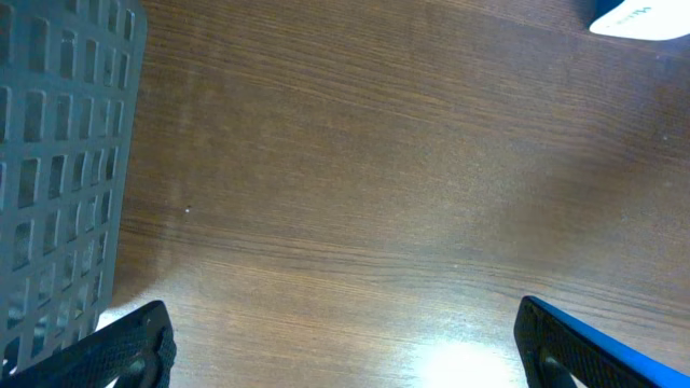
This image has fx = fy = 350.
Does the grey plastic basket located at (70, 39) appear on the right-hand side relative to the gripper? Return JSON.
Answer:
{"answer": false}
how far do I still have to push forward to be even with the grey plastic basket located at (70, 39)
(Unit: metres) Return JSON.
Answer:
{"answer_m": 0.161}
